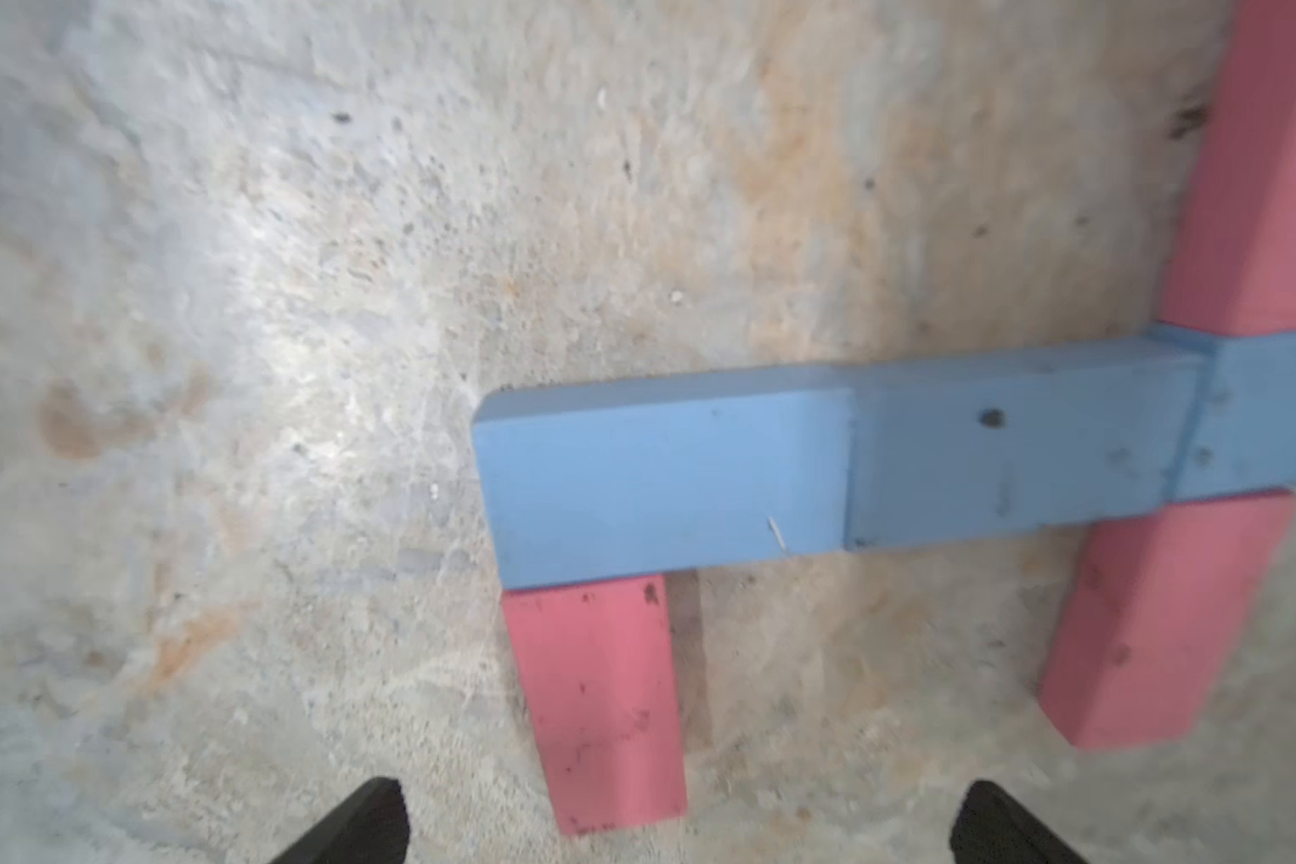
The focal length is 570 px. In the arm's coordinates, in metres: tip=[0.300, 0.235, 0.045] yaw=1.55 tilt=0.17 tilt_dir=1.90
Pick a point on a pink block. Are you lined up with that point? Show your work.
Pink block: pixel (592, 630)
Where the gripper would land: (660, 705)
Error right in the image ≈ -0.012 m
Error up in the image ≈ 0.019 m
Image right, in the arm's axes = (cos(yaw), sin(yaw)) = (cos(1.55), sin(1.55)) = (0.021, 1.000)
Image up, in the arm's axes = (-sin(yaw), cos(yaw)) = (-1.000, 0.021)
Move = error right × image right + error up × image up = -0.012 × (0.021, 1.000) + 0.019 × (-1.000, 0.021) = (-0.019, -0.012) m
Goal = tip + move = (0.300, 0.235) + (-0.019, -0.012) = (0.281, 0.223) m
Length of the move = √((-0.019)² + (-0.012)²) = 0.022 m
Lined up (within 0.02 m)? 0.022 ≥ 0.02, so no
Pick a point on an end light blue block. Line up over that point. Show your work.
End light blue block: pixel (649, 475)
Where the gripper would land: (660, 705)
Error right in the image ≈ -0.001 m
Error up in the image ≈ 0.047 m
Image right, in the arm's axes = (cos(yaw), sin(yaw)) = (cos(1.55), sin(1.55)) = (0.021, 1.000)
Image up, in the arm's axes = (-sin(yaw), cos(yaw)) = (-1.000, 0.021)
Move = error right × image right + error up × image up = -0.001 × (0.021, 1.000) + 0.047 × (-1.000, 0.021) = (-0.047, 0.000) m
Goal = tip + move = (0.300, 0.235) + (-0.047, 0.000) = (0.253, 0.235) m
Length of the move = √((-0.047)² + 0.000²) = 0.047 m
Lined up before the move (within 0.02 m)? 0.047 ≥ 0.02, so no
